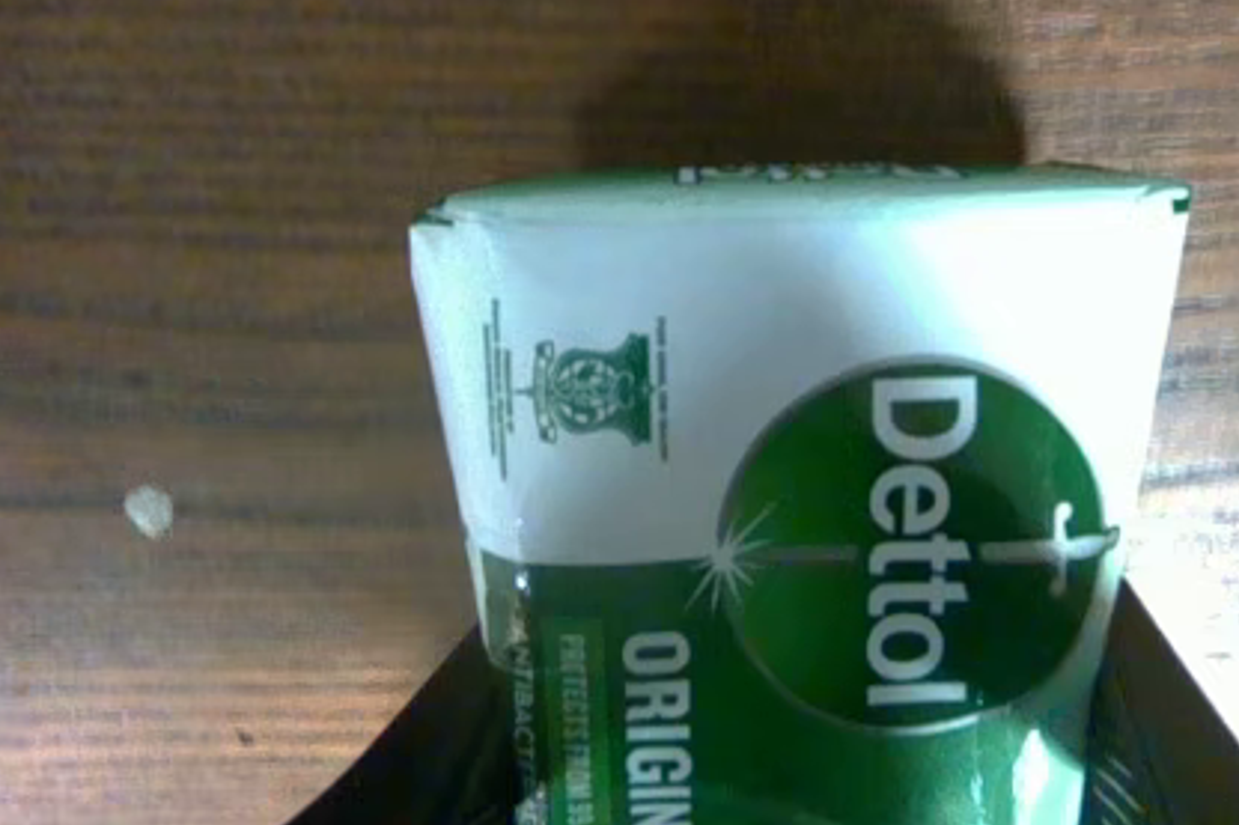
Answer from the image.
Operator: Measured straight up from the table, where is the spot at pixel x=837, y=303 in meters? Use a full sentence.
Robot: Relative to the table, the height of the spot at pixel x=837, y=303 is 0.030 m.
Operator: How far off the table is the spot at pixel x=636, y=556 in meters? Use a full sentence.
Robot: The spot at pixel x=636, y=556 is 0.031 m above the table.
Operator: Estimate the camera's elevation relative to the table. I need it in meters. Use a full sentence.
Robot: The camera is 0.094 m above the table.
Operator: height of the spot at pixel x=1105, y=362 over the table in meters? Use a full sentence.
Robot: The spot at pixel x=1105, y=362 is 0.029 m above the table.
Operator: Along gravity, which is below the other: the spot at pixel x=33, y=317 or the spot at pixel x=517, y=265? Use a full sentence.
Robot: The one that's lower is the spot at pixel x=33, y=317.
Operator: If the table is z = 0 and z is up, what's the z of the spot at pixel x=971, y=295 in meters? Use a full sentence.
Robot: The spot at pixel x=971, y=295 is 0.029 m above the table.
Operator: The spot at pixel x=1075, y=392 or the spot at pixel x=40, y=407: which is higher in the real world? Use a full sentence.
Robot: Of the spot at pixel x=1075, y=392 and the spot at pixel x=40, y=407, the spot at pixel x=1075, y=392 is higher.
